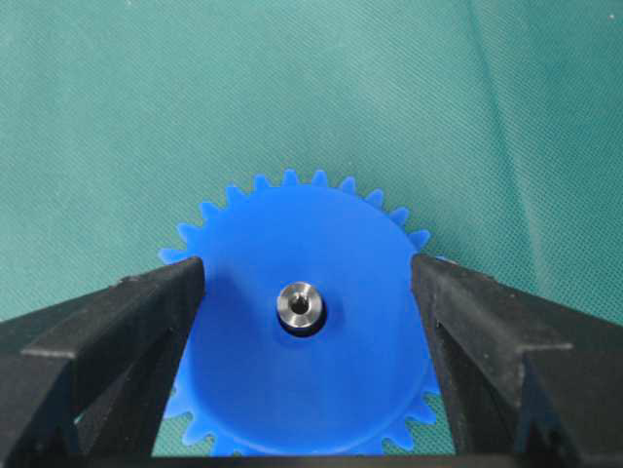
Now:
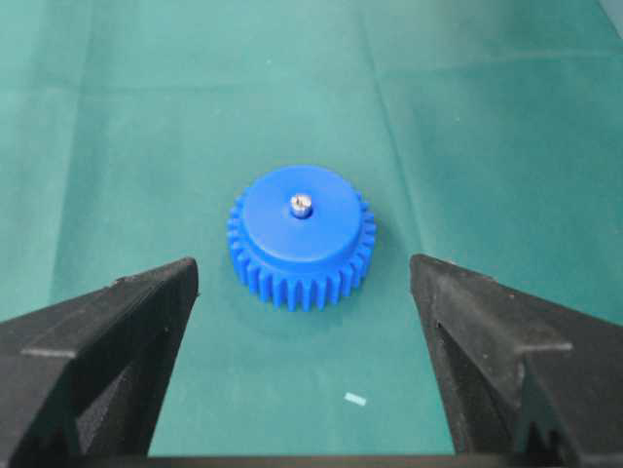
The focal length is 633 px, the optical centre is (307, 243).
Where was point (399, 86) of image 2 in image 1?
out of view
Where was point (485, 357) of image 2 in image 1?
on the gripper
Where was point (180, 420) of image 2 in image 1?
out of view
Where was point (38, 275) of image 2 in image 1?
out of view
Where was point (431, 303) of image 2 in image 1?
on the gripper
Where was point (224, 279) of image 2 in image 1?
hidden
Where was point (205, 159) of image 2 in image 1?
[105, 120]
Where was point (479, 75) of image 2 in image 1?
out of view
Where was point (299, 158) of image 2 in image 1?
[295, 115]
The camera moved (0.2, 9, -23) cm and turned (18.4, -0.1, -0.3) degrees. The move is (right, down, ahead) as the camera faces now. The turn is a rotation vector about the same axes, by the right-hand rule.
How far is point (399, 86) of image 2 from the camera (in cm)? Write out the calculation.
Same point in image 1: out of view, so can't triangulate
Depth ≈ 50.2 cm
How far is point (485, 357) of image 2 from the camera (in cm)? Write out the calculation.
Same point in image 1: it moves with the camera, so can't triangulate
Depth ≈ 10.4 cm
